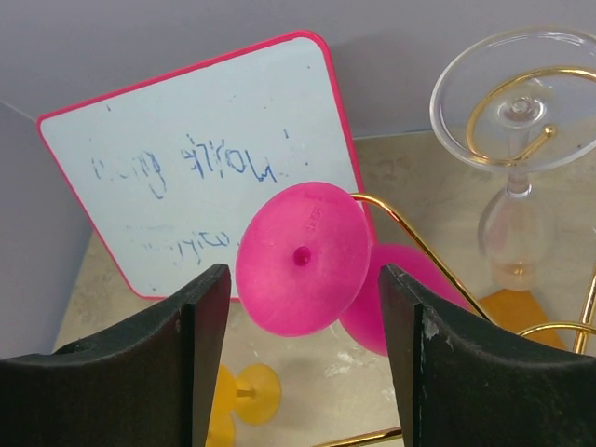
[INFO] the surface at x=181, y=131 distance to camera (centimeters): 44.9
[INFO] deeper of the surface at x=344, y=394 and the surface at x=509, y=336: surface at x=344, y=394
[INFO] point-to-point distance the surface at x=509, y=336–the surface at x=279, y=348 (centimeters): 48.3
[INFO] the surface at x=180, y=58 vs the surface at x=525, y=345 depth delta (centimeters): 43.7
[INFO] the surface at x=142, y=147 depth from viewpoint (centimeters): 48.1
